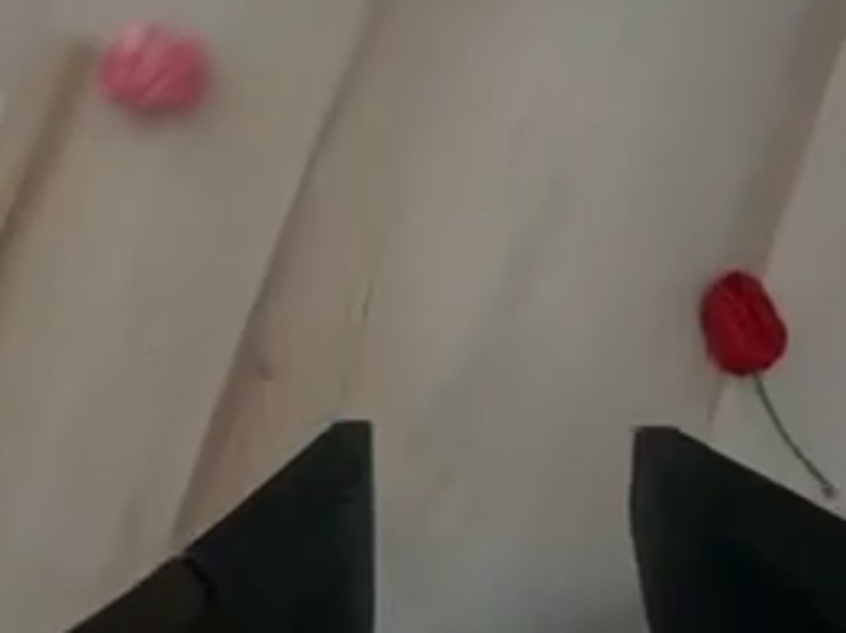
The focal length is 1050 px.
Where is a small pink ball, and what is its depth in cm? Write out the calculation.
Pixel: (153, 62)
Edges: (98, 67), (208, 67)
Span in the image = 208 − 98 = 110 px
True span ≈ 3.2 cm
Depth = focal length × true span ÷ span in the image = 1050 × 3.2 ÷ 110 = 30.5 cm
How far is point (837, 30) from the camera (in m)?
0.318
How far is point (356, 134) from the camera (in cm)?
31.5
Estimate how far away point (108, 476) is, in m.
0.307
